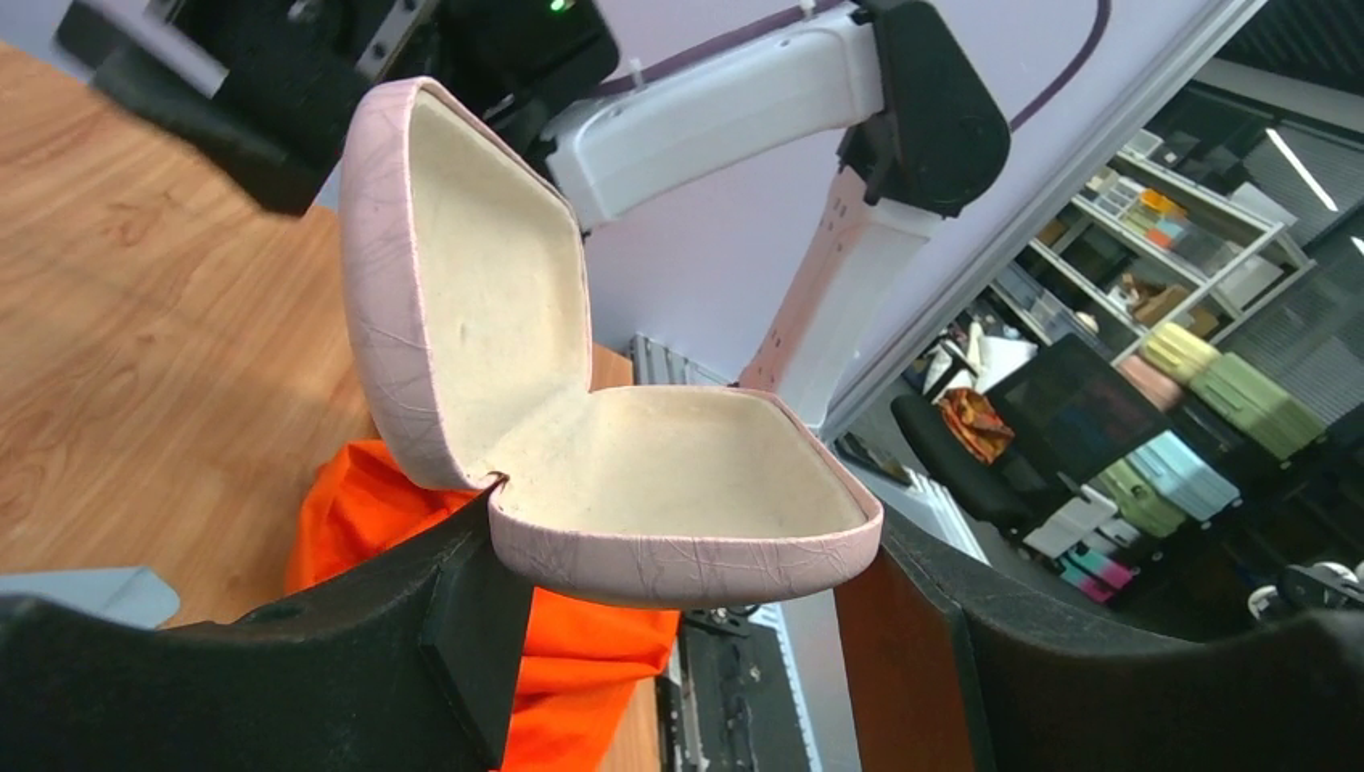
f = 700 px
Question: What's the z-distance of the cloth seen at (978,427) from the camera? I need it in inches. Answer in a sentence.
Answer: Seen from the camera, the cloth seen at (978,427) lies at a depth of 99.3 inches.

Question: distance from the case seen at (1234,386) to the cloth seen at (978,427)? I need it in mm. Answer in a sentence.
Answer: The segment joining the case seen at (1234,386) and the cloth seen at (978,427) has a length of 1836 millimetres.

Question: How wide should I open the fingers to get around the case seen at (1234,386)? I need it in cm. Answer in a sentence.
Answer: The case seen at (1234,386) has a width of 27.6 centimetres.

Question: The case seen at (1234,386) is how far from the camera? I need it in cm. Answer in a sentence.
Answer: Measured from the camera, the case seen at (1234,386) is 337.3 centimetres away.

